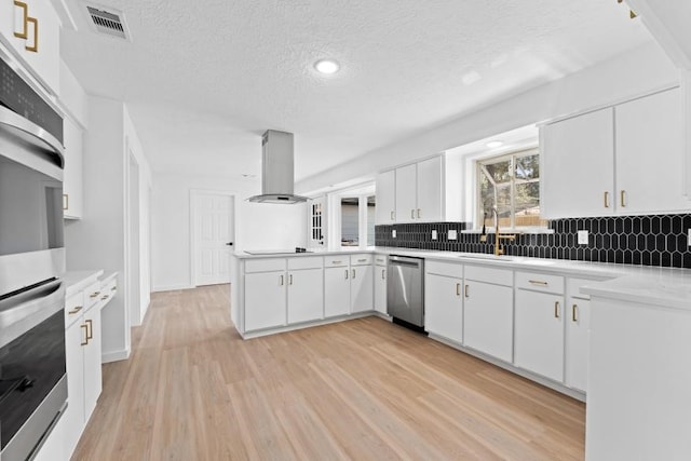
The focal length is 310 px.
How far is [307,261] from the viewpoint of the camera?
12.2ft

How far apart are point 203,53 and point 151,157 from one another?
11.5 feet

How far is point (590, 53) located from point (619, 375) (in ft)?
6.97

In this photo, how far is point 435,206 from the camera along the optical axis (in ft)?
12.2

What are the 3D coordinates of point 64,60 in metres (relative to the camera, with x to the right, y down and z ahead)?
(-2.03, -1.22, 2.22)

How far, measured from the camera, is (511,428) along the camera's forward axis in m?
1.82

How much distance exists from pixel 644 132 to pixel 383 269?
9.06 feet

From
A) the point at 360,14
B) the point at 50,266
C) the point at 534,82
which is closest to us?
the point at 50,266

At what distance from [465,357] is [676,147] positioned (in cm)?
216

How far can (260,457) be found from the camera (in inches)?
63.0

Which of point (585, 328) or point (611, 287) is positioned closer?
point (611, 287)

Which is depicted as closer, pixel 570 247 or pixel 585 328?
pixel 585 328

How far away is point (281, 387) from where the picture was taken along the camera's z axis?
2326 millimetres

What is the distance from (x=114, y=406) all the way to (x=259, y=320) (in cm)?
148

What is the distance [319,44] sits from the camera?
2039 millimetres

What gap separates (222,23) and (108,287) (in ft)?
7.06

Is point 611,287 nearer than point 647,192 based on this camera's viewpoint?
Yes

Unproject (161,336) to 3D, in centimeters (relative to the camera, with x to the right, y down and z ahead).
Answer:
(-206, 119, 346)

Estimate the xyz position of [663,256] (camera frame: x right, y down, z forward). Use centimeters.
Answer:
(226, 18, 219)

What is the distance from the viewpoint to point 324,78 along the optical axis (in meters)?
2.50

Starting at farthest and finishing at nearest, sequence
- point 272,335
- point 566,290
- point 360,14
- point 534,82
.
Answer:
point 272,335 → point 534,82 → point 566,290 → point 360,14

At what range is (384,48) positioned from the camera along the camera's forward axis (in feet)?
6.81

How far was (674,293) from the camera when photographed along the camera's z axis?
1147 mm
